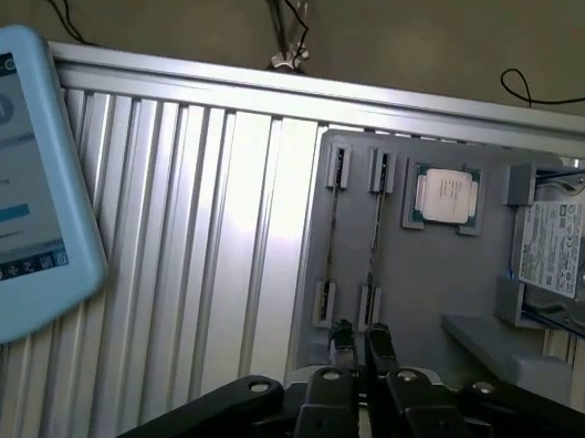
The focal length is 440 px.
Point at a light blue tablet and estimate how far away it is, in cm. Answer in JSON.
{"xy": [13, 183], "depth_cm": 32.1}
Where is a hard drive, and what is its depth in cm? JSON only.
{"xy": [583, 261], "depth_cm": 26.1}
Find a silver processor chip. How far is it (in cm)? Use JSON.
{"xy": [447, 196], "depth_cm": 34.7}
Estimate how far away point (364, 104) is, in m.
0.368
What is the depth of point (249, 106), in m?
0.363
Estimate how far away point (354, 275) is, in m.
0.356
